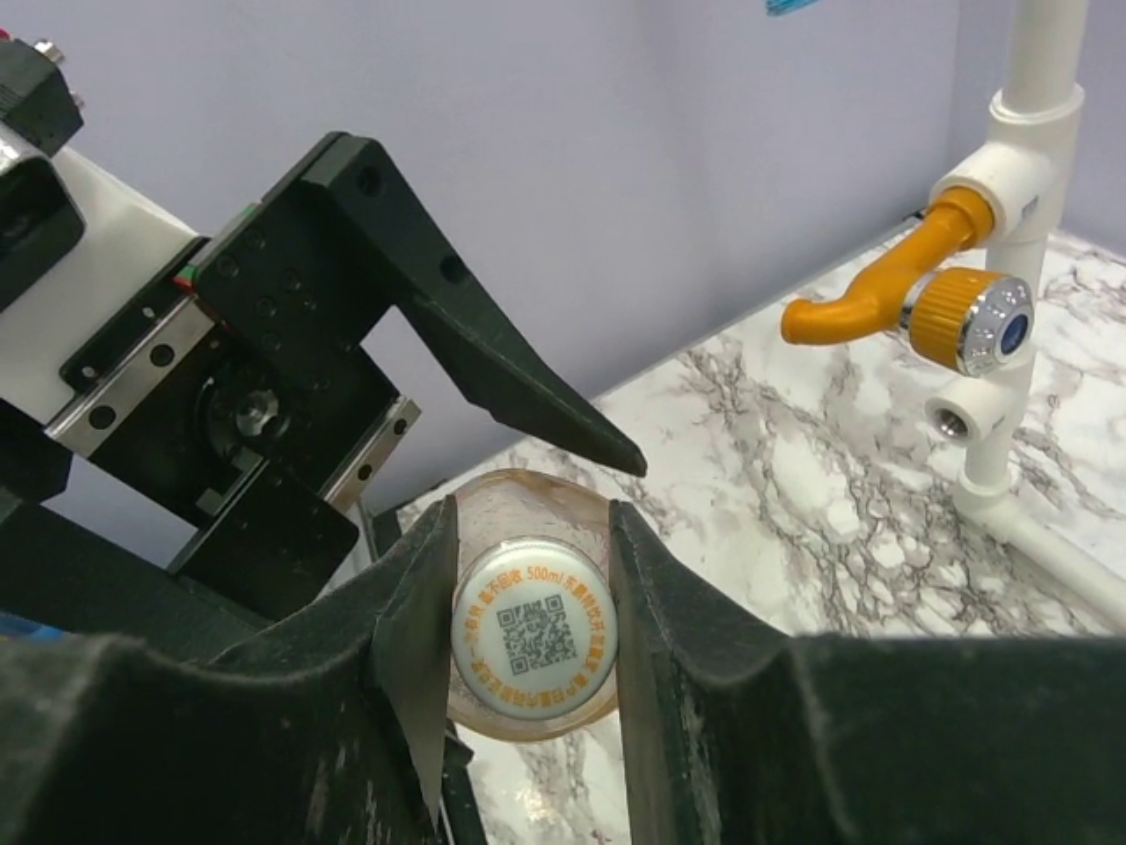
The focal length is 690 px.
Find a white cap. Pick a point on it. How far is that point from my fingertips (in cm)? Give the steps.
Where the fingertips would meet: pixel (541, 518), depth ~ 14.9 cm
White cap: pixel (533, 638), depth ~ 11.8 cm
Ahead = object depth - fingertip depth = 11.8 - 14.9 = -3.1 cm
Right of the fingertips ~ 0.0 cm
Down from the fingertips ~ 1.6 cm
Straight-line distance = sqrt(ahead**2 + right**2 + down**2) = sqrt((-3.1)**2 + 0.0**2 + 1.6**2) = 3.5 cm
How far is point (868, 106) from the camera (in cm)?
66.8
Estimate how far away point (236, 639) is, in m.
0.17
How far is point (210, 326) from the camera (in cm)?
17.7
